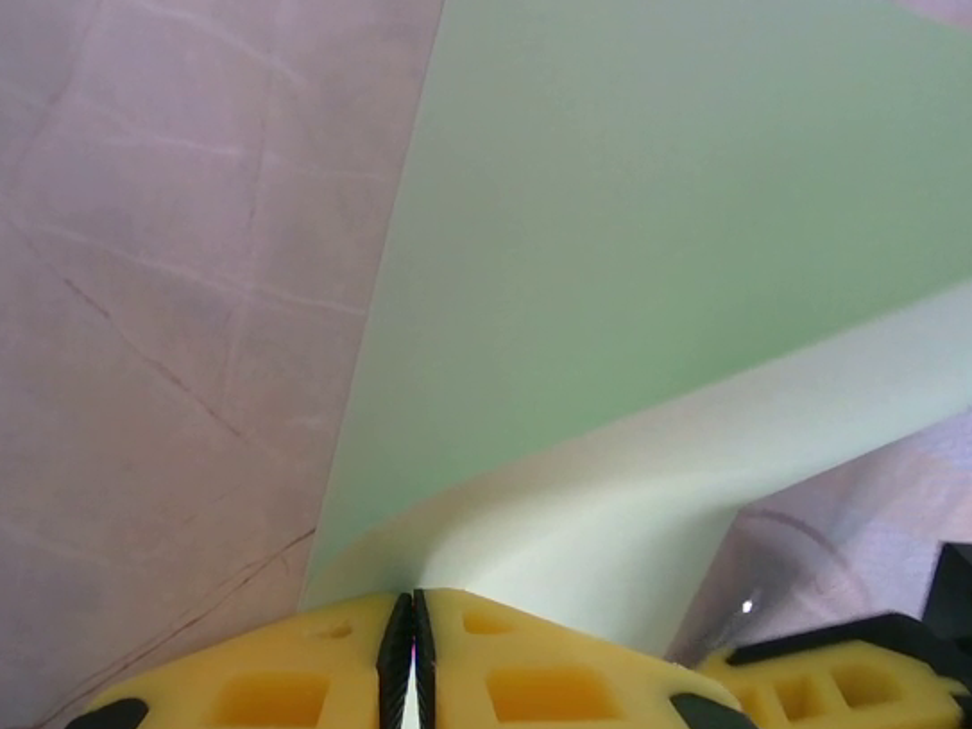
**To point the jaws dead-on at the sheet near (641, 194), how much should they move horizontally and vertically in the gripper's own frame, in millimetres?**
It's 29 mm right and 52 mm up in the gripper's frame.

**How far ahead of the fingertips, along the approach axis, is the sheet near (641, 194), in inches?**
Looks like 0.7 in.

